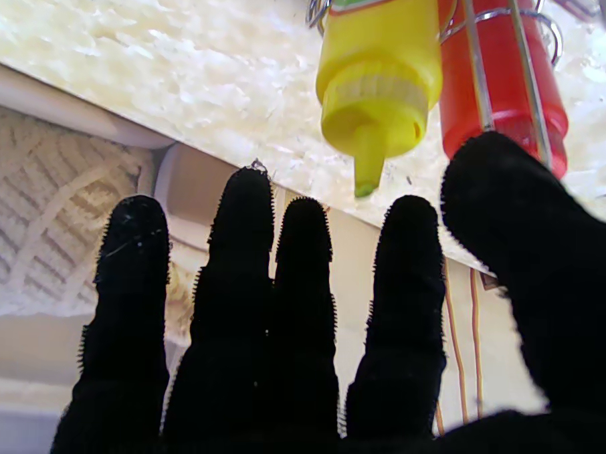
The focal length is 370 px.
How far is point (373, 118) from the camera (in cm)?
12.3
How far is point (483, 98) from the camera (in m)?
0.150
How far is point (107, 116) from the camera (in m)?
0.352
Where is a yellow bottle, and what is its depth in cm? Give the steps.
Location: (380, 61)
Endpoints: (316, 84), (441, 84)
Size in pixels = 441 - 316 = 125 px
Real size ≈ 4.4 cm
Distance = focal length × real size / size in pixels = 370 × 4.4 / 125 = 13.0 cm
